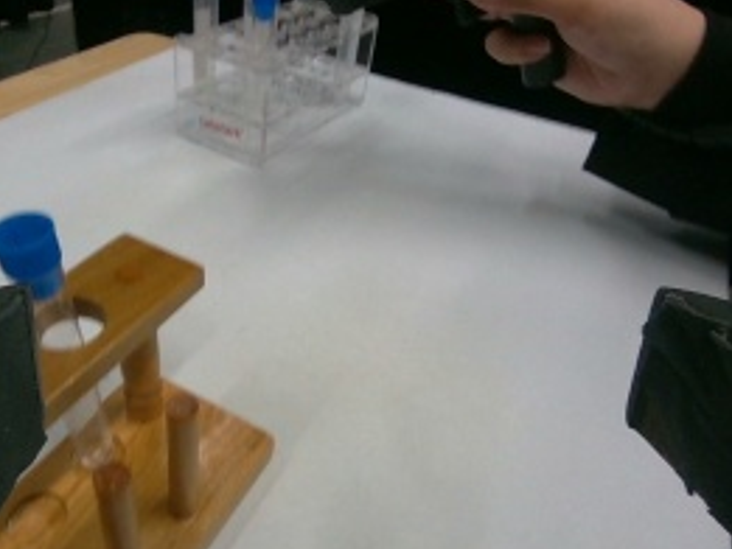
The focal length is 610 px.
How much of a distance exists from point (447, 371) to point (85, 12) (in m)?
1.453

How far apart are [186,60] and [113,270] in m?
0.438

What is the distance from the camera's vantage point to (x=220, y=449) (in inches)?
8.91

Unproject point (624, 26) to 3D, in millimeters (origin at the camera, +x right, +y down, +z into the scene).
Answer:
(134, -130, 344)

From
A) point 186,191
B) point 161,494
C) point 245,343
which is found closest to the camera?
point 161,494

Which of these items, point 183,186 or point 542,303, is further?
point 183,186

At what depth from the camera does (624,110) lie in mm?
399

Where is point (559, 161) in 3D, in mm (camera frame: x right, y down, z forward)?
(148, -88, 504)

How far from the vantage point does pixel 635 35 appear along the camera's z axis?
1.141 feet

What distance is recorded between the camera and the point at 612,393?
0.309m

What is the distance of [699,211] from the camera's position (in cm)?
40.8

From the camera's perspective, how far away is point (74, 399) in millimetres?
156

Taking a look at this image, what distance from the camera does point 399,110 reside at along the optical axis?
1.770 feet

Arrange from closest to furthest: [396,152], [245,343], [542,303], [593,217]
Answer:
[245,343], [542,303], [593,217], [396,152]

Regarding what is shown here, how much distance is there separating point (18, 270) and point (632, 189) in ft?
1.267

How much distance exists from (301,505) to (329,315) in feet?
0.364

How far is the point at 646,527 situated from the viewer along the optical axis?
253mm

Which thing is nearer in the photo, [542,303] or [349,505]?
[349,505]

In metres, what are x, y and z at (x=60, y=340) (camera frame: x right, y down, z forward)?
(-0.086, 0.019, 0.161)

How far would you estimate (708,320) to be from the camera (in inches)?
3.15

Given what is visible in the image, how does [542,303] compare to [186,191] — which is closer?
[542,303]

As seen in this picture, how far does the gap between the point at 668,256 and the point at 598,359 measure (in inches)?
5.04

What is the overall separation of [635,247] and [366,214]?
0.173 meters
